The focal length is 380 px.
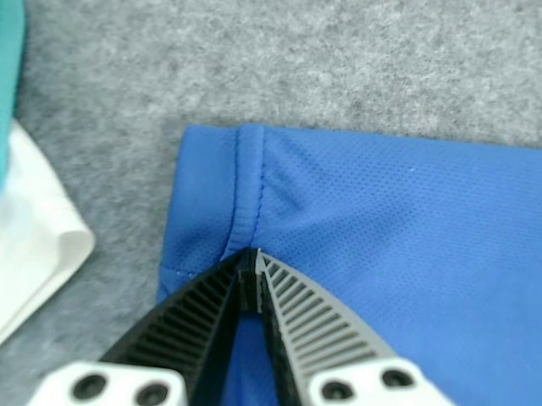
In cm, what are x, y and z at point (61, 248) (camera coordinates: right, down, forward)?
(-6.1, 1.4, 11.5)

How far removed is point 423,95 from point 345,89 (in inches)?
1.08

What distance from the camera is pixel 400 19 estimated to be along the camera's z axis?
13.7 cm

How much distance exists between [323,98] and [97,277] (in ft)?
0.324

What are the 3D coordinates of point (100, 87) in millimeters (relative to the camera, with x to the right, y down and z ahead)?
(-56, -39, 133)

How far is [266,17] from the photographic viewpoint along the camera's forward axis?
0.445 feet

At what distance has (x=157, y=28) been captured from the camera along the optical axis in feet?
0.440

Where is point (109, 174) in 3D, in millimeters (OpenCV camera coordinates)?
(-53, -9, 132)

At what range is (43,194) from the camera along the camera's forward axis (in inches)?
4.49

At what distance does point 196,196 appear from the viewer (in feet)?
0.411

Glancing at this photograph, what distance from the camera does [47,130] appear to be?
0.432 ft

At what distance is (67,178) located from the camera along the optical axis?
0.430 ft

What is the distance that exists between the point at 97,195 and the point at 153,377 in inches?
3.00

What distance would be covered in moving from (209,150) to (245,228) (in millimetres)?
29

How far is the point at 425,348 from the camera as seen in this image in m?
0.136

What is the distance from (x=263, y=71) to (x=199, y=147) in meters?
0.036

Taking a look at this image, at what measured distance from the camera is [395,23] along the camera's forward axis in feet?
0.449

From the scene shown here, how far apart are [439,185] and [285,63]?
0.068 metres
